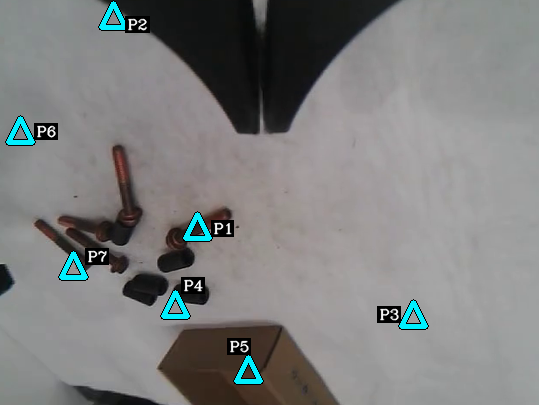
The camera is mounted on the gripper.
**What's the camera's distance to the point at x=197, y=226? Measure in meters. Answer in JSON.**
{"answer_m": 0.350}

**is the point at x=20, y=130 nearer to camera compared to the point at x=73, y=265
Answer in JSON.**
{"answer": true}

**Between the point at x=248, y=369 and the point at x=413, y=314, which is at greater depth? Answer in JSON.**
{"answer": "point at x=248, y=369"}

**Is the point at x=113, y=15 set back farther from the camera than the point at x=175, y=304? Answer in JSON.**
{"answer": false}

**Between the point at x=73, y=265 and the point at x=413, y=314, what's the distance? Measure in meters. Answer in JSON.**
{"answer_m": 0.377}

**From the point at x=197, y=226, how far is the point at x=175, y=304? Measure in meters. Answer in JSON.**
{"answer_m": 0.146}

